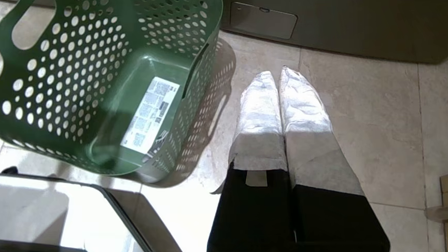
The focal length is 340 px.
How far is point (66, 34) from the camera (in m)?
0.637
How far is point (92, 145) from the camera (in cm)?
78.6
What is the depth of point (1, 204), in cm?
50.6
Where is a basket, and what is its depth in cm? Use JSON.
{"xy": [96, 92], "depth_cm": 77.4}
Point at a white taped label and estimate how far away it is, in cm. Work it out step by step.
Location: (150, 115)
Edge pixels: (133, 149), (167, 81)
Apparent span = sqrt((167 - 133)^2 + (149 - 81)^2) = 76 px
Actual span: about 19.1 cm
Depth = focal length * actual span / apparent span = 340 * 19.1 / 76 = 85.4 cm
